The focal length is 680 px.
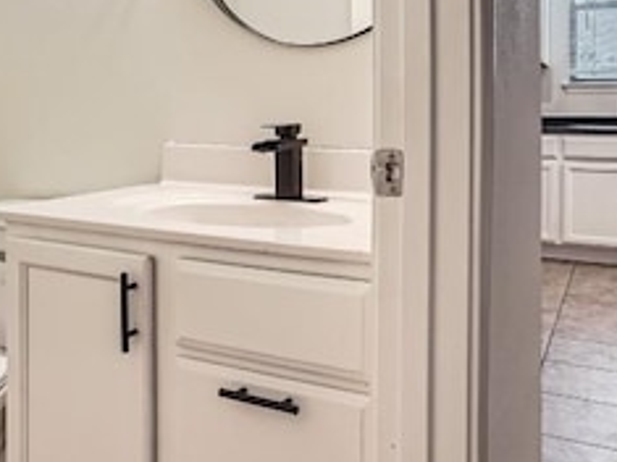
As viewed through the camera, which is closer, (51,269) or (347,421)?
(347,421)

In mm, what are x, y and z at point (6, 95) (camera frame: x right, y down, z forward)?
(-937, -426, 2010)

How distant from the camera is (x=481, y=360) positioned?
2.79 feet

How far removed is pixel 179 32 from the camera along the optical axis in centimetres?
169

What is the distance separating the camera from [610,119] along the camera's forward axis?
4.66 m

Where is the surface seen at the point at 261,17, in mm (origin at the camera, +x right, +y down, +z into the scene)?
(-118, -533, 1593)

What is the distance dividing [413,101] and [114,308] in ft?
2.24

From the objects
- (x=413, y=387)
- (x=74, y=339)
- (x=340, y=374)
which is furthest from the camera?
(x=74, y=339)

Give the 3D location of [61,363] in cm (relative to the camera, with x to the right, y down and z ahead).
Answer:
(-46, 23, 129)

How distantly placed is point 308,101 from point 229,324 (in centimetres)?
66

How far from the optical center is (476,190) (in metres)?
0.79

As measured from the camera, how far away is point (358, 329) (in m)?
0.98

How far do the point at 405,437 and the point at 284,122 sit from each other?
89cm

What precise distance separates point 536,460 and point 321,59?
3.03 ft

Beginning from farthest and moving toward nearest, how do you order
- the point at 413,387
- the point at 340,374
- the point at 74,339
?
the point at 74,339
the point at 340,374
the point at 413,387

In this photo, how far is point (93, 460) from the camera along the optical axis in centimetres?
129

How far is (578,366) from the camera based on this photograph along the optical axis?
2781mm

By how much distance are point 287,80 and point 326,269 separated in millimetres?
710

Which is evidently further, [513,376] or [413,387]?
[513,376]

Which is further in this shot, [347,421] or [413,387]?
[347,421]

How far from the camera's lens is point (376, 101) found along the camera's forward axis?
80 cm

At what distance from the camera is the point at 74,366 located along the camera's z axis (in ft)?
4.16

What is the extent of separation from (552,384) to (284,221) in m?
1.62
